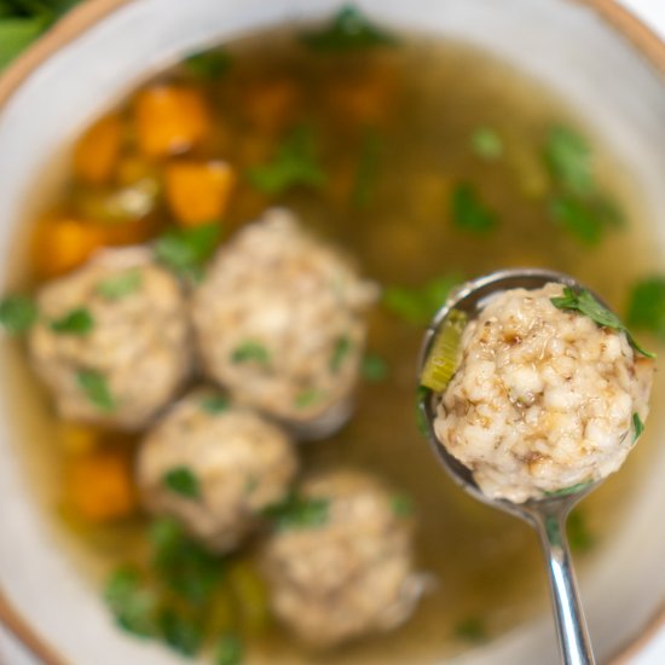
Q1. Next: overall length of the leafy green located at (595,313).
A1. 1.8 cm.

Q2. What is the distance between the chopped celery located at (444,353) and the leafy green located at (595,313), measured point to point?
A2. 2.7 cm.

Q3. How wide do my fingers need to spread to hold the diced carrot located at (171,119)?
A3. 1.7 cm.

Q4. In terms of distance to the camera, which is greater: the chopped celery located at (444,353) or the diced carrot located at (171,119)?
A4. The diced carrot.

